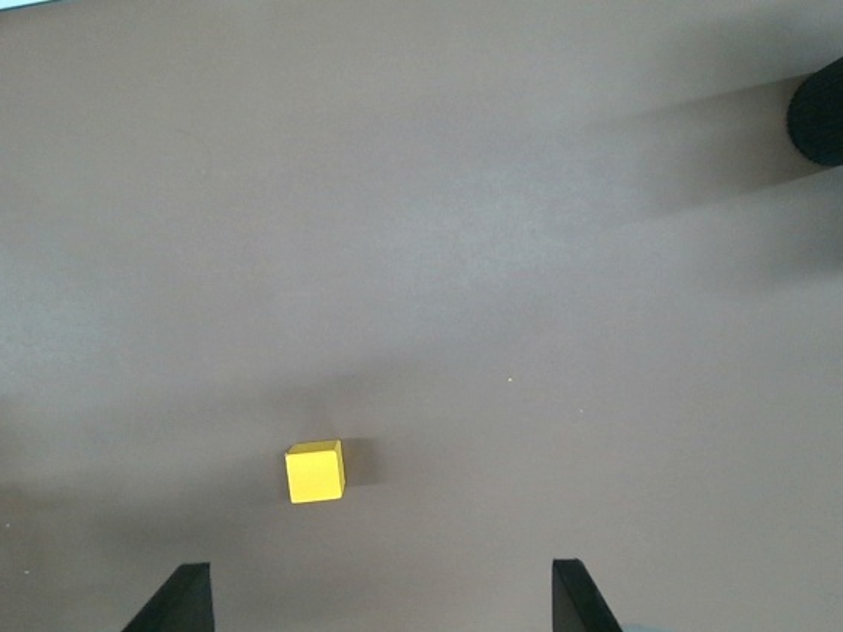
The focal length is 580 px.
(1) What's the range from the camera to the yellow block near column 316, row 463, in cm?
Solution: 56.1cm
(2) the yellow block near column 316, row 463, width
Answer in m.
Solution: 0.056m
